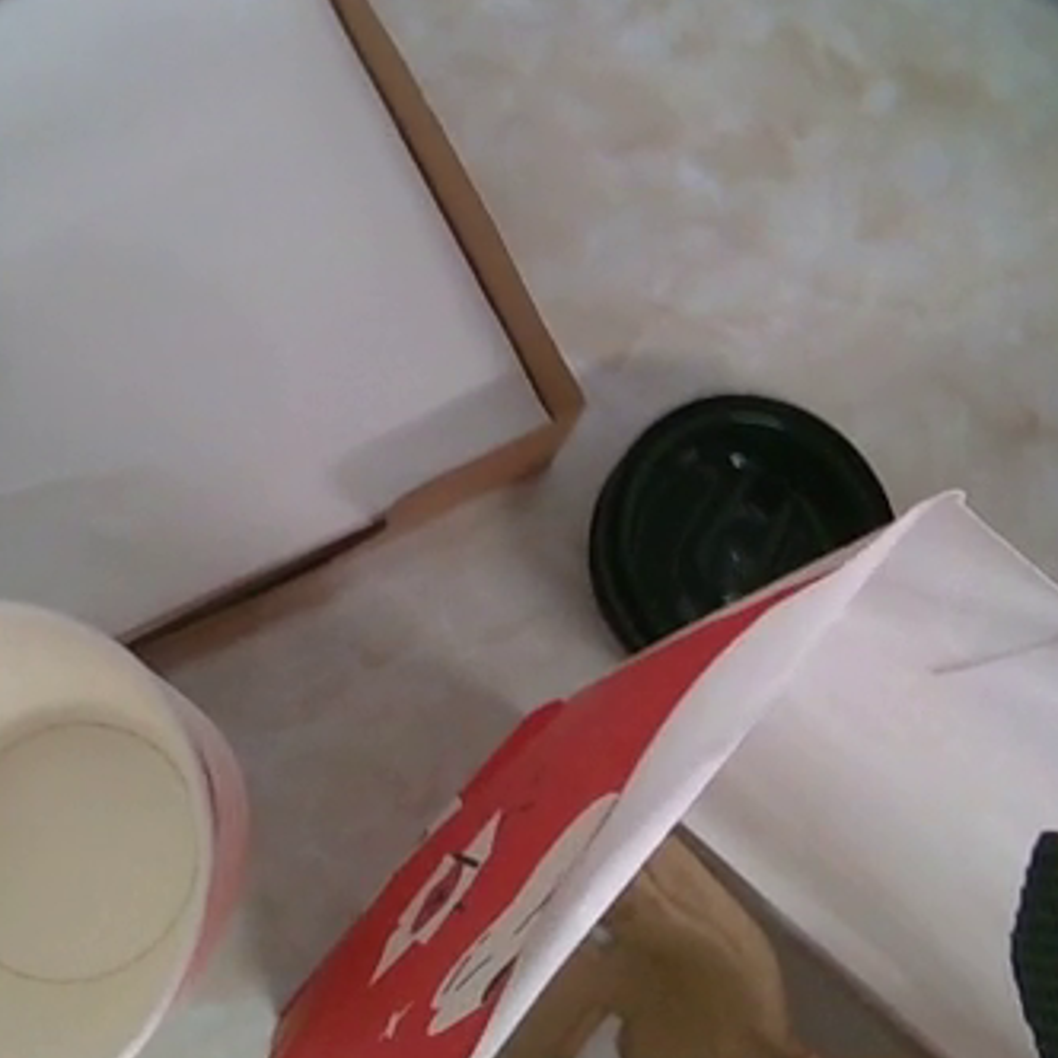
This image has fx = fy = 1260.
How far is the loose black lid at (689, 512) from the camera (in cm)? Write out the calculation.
Real span ~ 8.7 cm
Edges: (589, 563), (843, 436)
Span in the image = sqrt((843 - 589)**2 + (563 - 436)**2) = 284 px
Depth = focal length * real span / span in the image = 1260 * 8.7 / 284 = 38.6 cm
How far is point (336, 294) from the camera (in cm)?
37.9
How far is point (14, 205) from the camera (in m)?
0.377
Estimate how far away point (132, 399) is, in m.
0.362
